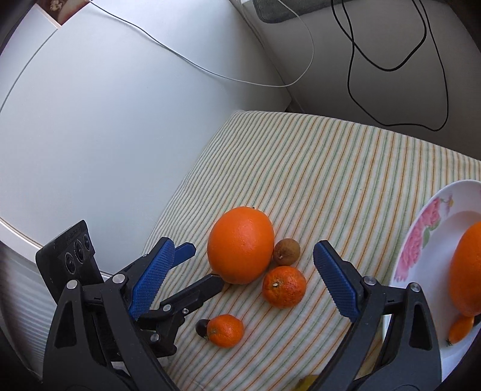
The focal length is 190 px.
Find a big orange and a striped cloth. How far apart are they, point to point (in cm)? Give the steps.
Big orange: pixel (241, 238), depth ≈ 14.9 cm
Striped cloth: pixel (351, 185), depth ≈ 16.3 cm
Difference across the image ≈ 12.0 cm
Depth difference = 16.3 - 14.9 = 1.4 cm
Distance = √(difference across the image² + depth difference²) = √(12.0² + 1.4²) = 12.1 cm
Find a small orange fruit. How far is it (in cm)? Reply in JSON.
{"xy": [284, 284], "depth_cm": 13.1}
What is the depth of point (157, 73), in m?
0.239
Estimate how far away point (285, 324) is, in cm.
13.3
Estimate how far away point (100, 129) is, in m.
0.209
